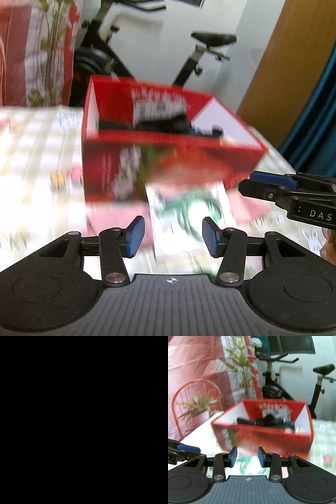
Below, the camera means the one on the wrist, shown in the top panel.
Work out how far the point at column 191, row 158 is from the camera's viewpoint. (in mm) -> Depth: 275 millimetres.
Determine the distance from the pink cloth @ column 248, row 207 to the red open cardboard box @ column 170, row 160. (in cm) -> roughly 19.2 centimetres
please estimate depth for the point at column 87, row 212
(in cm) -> I'd estimate 27.3 centimetres.
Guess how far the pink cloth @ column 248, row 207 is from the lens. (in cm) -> 34.6 centimetres, roughly.
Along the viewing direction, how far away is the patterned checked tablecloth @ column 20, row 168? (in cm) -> Somewhere near 28.5 centimetres.
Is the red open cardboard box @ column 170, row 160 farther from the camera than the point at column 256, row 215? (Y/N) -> N
